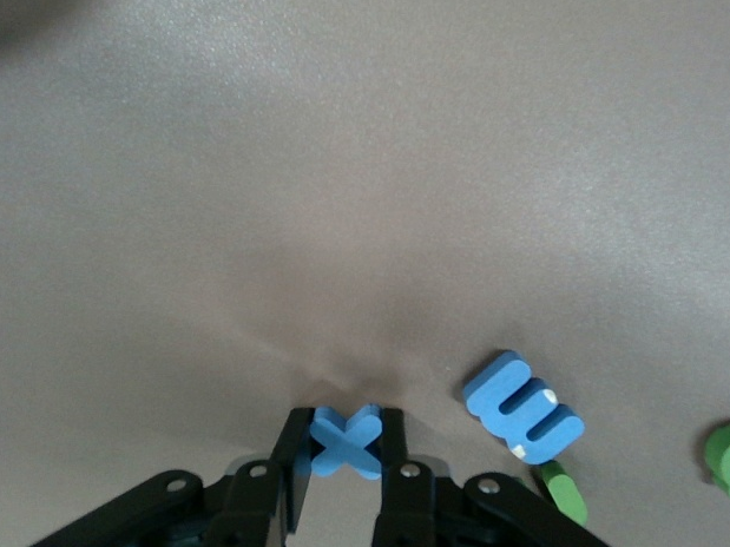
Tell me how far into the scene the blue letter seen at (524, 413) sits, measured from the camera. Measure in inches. 5.8
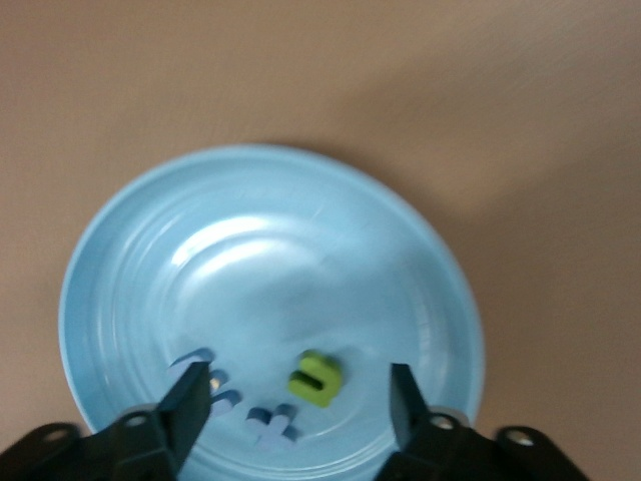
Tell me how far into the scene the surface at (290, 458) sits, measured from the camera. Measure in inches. 8.4
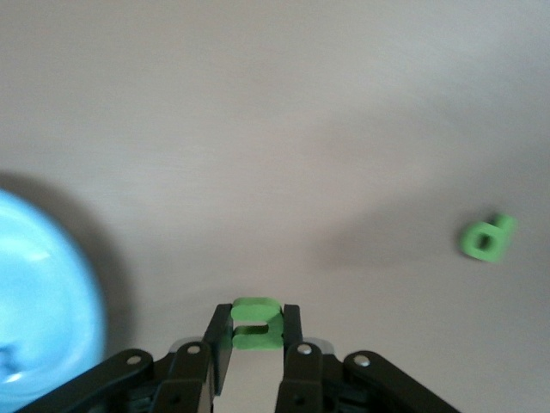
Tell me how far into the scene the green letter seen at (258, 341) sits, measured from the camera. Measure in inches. 6.0
